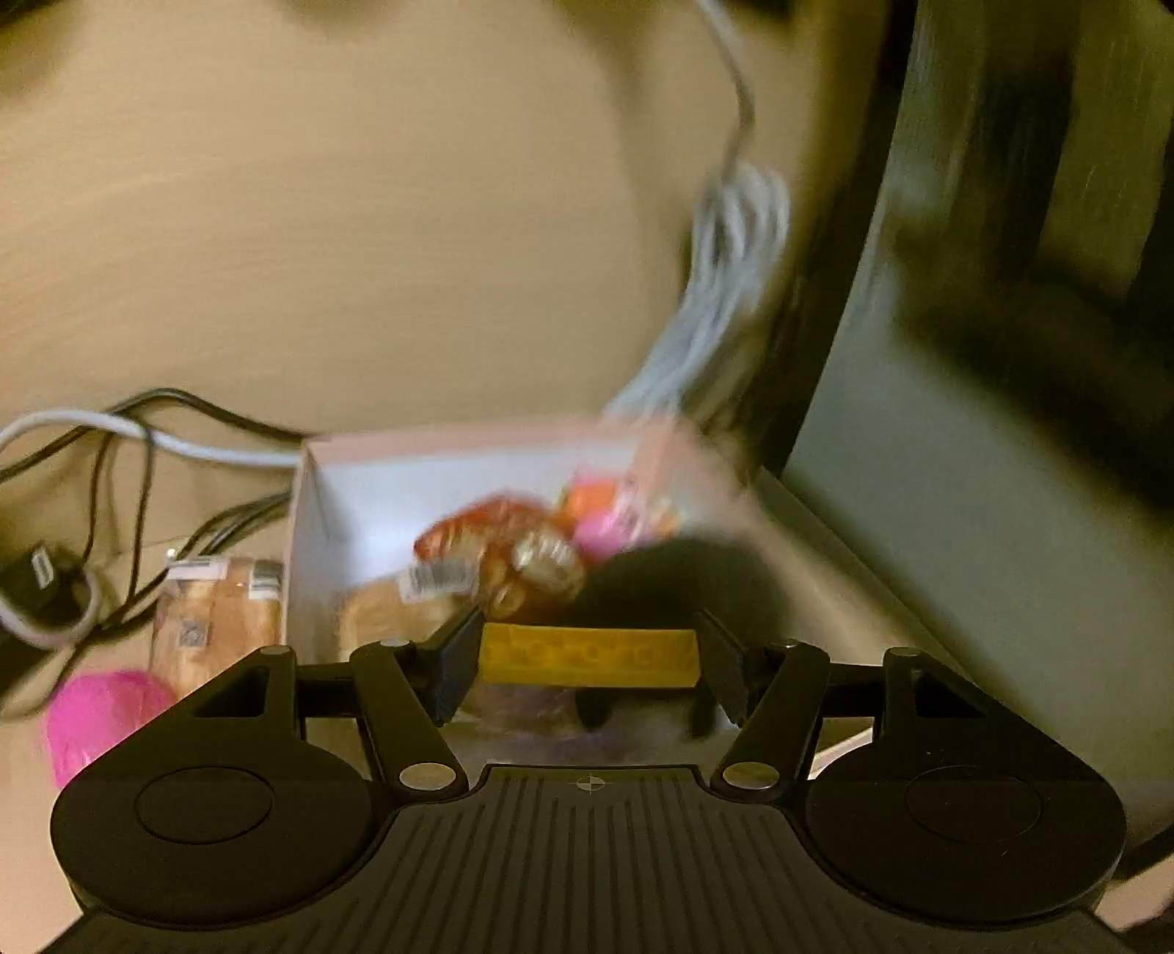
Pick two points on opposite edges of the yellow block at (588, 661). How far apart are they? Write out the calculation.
True size ≈ 1.6 cm
Endpoints: (588, 686), (590, 628)
Apparent size = √((590 − 588)² + (686 − 628)²) = 58 px
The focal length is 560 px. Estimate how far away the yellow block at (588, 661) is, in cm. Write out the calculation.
Depth = focal length × true size / apparent size = 560 × 1.6 / 58 = 15.4 cm
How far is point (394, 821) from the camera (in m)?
0.055
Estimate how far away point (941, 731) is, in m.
0.064
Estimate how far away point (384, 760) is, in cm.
6.5
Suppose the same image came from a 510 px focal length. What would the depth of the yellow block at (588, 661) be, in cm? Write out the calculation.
Depth = focal length × true size / apparent size = 510 × 1.6 / 58 = 14.1 cm
